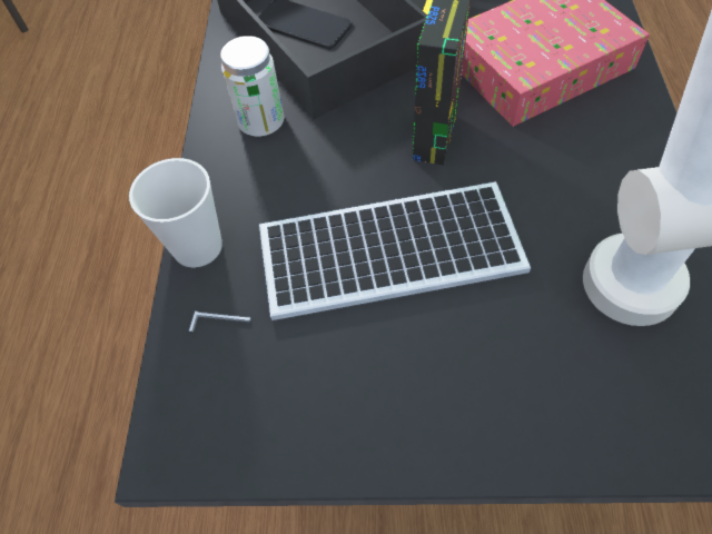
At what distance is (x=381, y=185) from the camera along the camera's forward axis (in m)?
0.784

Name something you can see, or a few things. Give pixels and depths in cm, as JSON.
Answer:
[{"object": "phone", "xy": [305, 23], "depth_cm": 94.7}, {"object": "box", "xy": [438, 78], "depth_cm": 67.8}, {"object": "cup", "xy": [172, 199], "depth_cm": 71.5}, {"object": "jar", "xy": [251, 86], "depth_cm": 75.9}]

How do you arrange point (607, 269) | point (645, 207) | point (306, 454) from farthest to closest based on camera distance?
point (607, 269), point (306, 454), point (645, 207)

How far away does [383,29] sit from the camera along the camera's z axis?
94.3cm

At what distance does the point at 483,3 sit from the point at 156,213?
62.3 centimetres

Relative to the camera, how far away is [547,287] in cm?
69.4

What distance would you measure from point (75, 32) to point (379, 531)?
195.9 centimetres

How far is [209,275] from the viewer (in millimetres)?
725

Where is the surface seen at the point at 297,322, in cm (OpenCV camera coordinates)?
(-6.6, 6.3, 68.6)

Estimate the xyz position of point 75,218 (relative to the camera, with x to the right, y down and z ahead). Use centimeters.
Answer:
(-79.8, -13.7, 170.6)

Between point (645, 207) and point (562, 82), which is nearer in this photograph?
point (645, 207)

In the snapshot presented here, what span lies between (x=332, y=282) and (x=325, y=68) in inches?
11.68

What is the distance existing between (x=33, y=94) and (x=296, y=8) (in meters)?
1.419

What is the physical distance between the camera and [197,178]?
0.687 meters

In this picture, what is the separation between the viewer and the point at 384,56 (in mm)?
841

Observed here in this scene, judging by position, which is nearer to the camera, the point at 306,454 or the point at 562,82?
the point at 306,454

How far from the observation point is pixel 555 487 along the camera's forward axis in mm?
580

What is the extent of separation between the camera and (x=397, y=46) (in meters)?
0.841
